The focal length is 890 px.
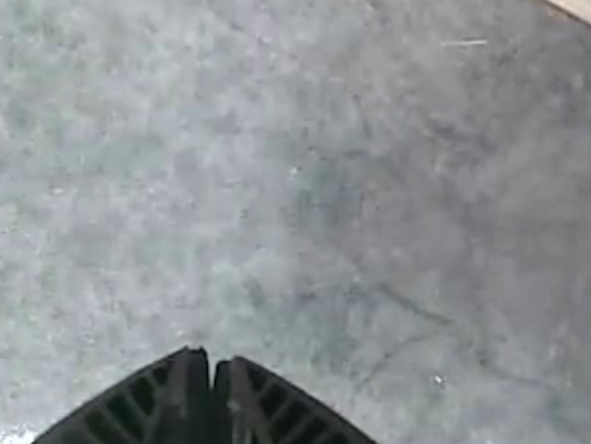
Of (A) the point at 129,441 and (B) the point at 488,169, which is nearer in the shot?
(A) the point at 129,441

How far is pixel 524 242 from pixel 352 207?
31 millimetres

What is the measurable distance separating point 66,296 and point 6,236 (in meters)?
0.015

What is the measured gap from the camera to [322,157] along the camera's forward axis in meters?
0.157

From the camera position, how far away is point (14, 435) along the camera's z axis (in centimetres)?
16.2

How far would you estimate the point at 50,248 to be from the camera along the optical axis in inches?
6.28

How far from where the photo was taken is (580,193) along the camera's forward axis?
156mm

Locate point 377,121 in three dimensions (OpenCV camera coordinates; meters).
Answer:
(0.014, -0.018, 0.157)

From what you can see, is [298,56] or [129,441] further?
[298,56]

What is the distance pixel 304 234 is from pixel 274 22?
0.123 ft

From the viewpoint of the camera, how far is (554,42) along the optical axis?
15.5 cm

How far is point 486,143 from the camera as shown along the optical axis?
0.156 meters

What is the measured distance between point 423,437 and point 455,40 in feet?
0.230

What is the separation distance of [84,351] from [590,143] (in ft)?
0.317

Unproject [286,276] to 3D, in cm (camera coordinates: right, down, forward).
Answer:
(-0.2, 1.0, 15.9)

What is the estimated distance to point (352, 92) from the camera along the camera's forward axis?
0.514 feet

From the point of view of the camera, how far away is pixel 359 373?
6.26 inches

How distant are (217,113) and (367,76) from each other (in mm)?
27

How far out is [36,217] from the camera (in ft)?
0.523

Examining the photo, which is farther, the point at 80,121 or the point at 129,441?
the point at 80,121

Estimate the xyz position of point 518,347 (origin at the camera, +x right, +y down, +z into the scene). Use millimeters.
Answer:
(39, 22, 158)
